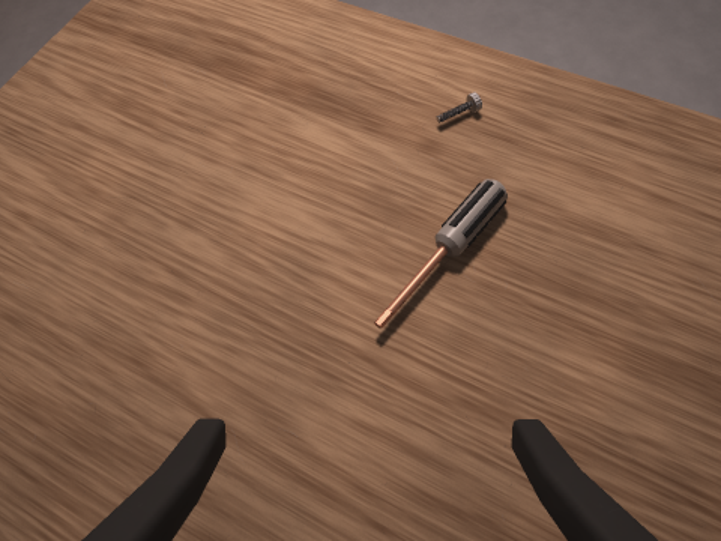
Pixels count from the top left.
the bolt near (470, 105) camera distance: 0.33 meters
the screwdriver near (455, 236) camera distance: 0.28 meters
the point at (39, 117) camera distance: 0.36 meters
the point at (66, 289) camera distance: 0.30 meters
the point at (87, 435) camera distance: 0.26 meters
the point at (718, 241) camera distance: 0.29 meters
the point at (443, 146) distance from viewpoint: 0.33 meters
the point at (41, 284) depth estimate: 0.30 meters
